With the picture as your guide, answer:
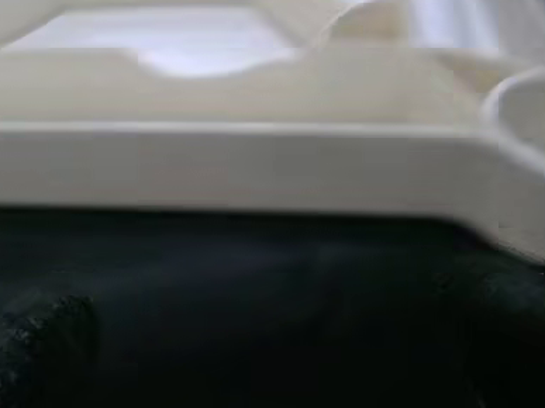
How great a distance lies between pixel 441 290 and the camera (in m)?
0.101

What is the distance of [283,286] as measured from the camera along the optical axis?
16.1cm

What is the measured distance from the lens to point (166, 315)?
160mm

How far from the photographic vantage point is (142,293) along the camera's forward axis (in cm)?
15.9

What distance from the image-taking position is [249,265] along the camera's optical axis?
0.161m

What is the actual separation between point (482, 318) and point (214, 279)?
0.087 m

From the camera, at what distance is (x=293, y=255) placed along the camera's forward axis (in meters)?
0.163

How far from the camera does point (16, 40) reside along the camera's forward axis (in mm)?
261

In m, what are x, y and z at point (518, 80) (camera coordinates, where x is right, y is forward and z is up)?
(0.065, 0.158, 0.032)

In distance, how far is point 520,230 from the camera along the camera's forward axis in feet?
0.518

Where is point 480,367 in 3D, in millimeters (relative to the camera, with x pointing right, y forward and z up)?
(32, 89, -26)

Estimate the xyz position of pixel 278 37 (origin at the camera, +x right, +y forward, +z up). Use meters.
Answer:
(0.002, 0.249, 0.070)

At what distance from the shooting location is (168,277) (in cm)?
16.0

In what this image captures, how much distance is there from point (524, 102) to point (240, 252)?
0.285 ft
